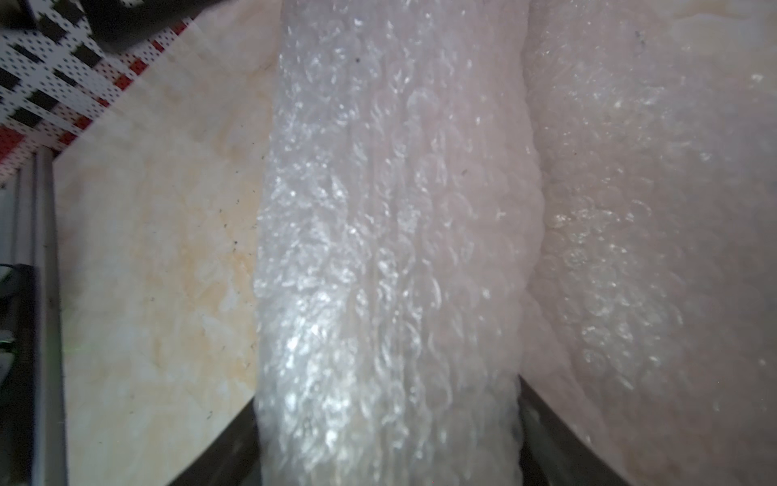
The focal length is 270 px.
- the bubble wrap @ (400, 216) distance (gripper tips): 6.5 centimetres.
